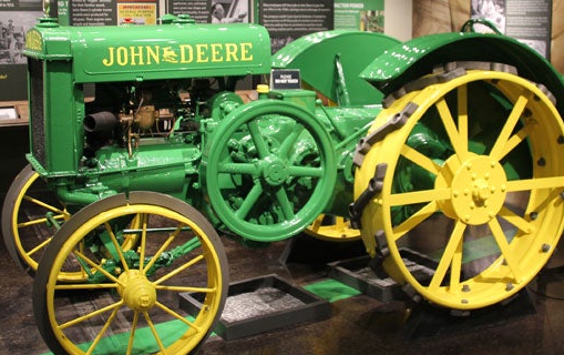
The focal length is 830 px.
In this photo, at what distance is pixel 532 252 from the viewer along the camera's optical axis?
398 centimetres

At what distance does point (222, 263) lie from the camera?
3.30 meters

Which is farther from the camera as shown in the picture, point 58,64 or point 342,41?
point 342,41

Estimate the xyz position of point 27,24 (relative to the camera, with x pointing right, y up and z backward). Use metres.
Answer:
(-2.01, 1.20, -6.51)

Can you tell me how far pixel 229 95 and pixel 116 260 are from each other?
0.98 m

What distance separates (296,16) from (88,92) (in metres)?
1.89

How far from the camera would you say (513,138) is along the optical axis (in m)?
3.84

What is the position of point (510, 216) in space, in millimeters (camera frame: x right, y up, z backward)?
(1086, -187, -3952)

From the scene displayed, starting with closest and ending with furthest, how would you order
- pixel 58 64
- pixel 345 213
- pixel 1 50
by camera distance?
pixel 58 64
pixel 345 213
pixel 1 50

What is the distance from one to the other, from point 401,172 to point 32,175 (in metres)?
1.91

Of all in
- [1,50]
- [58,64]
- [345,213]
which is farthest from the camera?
[1,50]

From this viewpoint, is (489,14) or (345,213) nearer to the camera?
(345,213)

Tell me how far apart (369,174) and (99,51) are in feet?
4.10

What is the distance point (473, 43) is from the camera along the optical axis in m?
3.79

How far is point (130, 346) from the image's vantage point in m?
3.16

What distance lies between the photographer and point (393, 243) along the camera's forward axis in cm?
357

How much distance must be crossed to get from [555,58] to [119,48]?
409 cm

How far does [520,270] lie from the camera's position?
3947 millimetres

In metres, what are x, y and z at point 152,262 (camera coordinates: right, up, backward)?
(-0.52, -0.34, -3.29)

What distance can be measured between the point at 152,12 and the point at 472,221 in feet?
13.0

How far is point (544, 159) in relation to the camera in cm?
401

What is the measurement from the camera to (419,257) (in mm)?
4643
